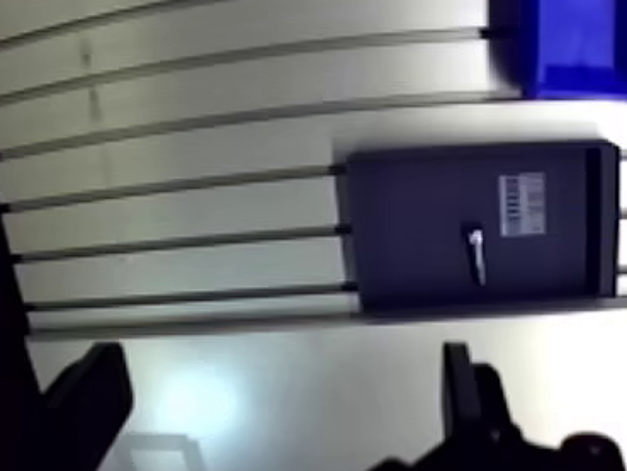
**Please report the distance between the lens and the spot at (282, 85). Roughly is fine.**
Close to 51 centimetres.

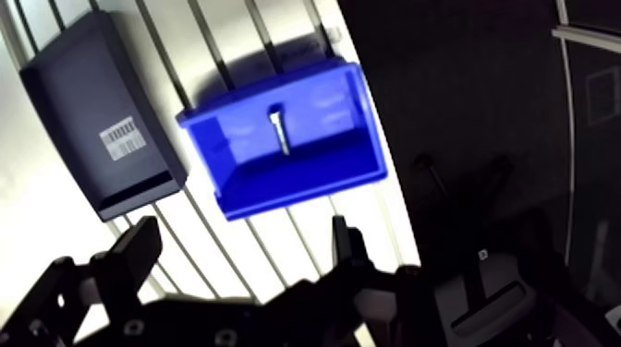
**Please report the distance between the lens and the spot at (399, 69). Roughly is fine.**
Close to 121 centimetres.

